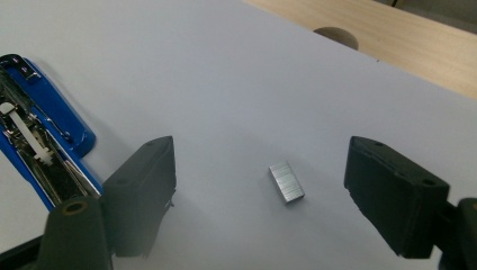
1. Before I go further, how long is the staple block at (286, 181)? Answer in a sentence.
A ruler laid along the staple block at (286, 181) would read about 2.4 cm.
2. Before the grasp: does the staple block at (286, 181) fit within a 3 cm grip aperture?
Yes.
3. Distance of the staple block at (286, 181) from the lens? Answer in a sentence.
Relative to the camera, the staple block at (286, 181) sits at a depth of 14.9 cm.
